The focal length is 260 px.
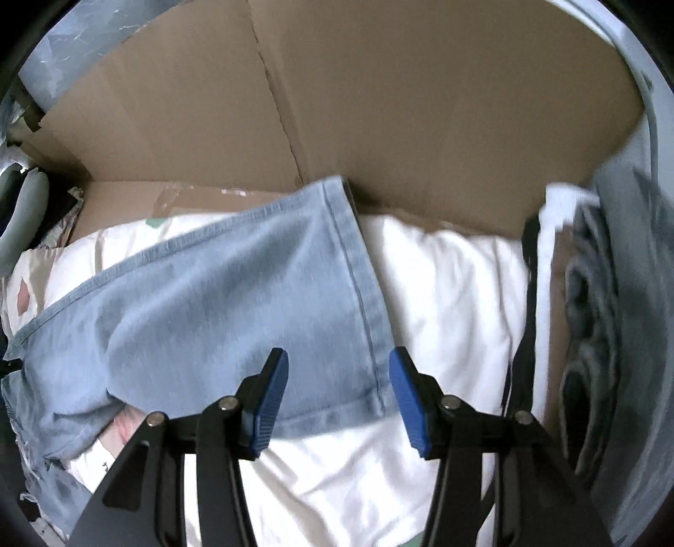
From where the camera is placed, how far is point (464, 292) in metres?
0.205

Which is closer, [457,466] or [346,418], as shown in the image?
[457,466]

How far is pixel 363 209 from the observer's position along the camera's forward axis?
248 mm

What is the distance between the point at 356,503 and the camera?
0.592 ft

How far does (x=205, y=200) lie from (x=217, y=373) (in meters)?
0.214

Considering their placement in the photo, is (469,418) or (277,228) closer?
(469,418)

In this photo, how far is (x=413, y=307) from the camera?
0.208 metres

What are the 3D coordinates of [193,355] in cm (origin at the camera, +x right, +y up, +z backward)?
(-13.5, -6.7, -21.0)

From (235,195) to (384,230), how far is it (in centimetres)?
18.3

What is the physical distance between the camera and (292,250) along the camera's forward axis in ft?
0.747

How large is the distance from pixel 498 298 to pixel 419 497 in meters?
0.204

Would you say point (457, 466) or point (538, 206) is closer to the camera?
point (457, 466)

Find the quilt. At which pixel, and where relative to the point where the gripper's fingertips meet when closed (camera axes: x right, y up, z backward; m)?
(442, 286), offset (0.089, 0.035, -0.080)

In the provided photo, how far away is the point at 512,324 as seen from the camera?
192 millimetres

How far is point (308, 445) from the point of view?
0.201m

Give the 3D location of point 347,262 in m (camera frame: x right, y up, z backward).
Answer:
(0.009, 0.019, -0.217)

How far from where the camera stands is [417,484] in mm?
181

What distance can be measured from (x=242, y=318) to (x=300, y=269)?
0.068 meters
